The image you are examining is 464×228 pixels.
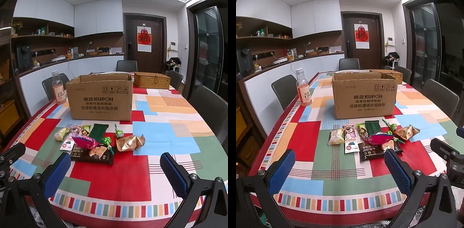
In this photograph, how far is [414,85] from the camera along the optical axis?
189.5 centimetres

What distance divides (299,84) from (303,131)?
245 mm

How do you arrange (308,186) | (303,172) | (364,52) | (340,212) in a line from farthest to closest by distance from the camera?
(364,52) → (303,172) → (308,186) → (340,212)

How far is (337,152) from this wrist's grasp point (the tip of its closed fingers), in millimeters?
169

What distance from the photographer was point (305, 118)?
429 mm

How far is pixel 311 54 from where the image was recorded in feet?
6.269

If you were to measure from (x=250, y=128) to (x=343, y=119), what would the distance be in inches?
39.68

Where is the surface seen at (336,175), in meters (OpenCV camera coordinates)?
(-0.030, 0.145, 0.223)

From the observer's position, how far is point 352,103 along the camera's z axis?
37.6 cm

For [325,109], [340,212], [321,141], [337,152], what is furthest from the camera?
[325,109]

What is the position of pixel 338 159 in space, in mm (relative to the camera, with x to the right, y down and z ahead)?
(-28, 119, 262)

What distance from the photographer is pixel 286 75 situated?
1.320 m

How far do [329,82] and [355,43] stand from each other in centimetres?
199.2

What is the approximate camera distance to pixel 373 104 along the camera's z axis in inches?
15.20

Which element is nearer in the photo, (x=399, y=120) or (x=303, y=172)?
(x=303, y=172)

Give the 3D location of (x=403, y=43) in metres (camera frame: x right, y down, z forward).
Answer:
(1.154, -1.472, 1.699)

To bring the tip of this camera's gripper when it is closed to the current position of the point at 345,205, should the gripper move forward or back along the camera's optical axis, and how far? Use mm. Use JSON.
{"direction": "forward", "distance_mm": 32}

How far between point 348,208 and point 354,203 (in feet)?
0.061

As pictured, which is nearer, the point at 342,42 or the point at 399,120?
the point at 399,120

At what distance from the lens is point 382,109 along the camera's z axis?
0.400m

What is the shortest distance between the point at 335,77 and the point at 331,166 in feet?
1.186

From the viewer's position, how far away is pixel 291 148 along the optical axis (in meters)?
0.289

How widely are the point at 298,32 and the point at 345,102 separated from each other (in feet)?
7.220

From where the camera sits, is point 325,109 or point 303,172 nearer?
point 303,172

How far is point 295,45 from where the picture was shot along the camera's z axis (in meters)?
1.874

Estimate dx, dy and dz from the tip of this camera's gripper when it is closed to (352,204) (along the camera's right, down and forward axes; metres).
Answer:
(0.022, 0.141, 0.033)

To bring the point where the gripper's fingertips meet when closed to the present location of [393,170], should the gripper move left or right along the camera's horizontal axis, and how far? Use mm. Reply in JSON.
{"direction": "right", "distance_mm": 55}
